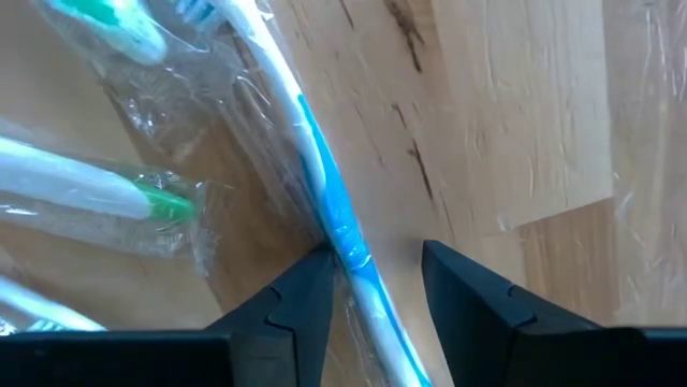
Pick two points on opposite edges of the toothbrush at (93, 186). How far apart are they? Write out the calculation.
Actual span ≈ 1.1 cm
Opposite edges: (87, 210), (99, 167)
Span in pixels = √((99 − 87)² + (210 − 167)²) = 45 px
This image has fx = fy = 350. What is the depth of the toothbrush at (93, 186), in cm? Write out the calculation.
Depth = focal length × actual span ÷ span in pixels = 350 × 1.1 ÷ 45 = 8.6 cm
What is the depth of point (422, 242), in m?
0.108
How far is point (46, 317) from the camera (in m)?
0.095
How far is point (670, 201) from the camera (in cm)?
11.1
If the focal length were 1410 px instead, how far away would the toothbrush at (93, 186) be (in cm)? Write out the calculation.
Depth = focal length × actual span ÷ span in pixels = 1410 × 1.1 ÷ 45 = 34.5 cm
